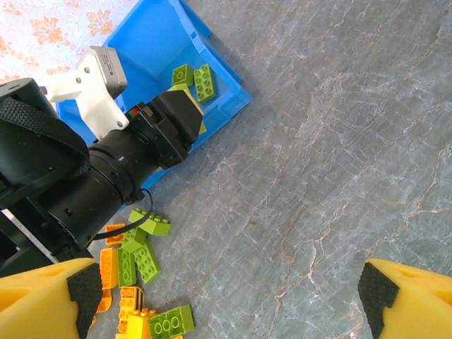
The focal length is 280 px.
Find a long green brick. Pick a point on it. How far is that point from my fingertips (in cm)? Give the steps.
Where the fingertips would meet: at (230, 271), depth ≈ 9.3 cm
Long green brick: at (126, 264), depth ≈ 45.5 cm
Ahead = object depth − fingertip depth = 45.5 − 9.3 = 36.2 cm
Right of the fingertips ≈ -17.1 cm
Down from the fingertips ≈ 12.6 cm
Total distance = √(ahead² + right² + down²) = √(36.2² + (-17.1)² + 12.6²) = 42.0 cm
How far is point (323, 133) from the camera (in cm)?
33.4
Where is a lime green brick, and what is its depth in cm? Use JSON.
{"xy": [156, 225], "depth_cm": 40.9}
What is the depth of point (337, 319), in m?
0.278
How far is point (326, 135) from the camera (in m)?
0.332
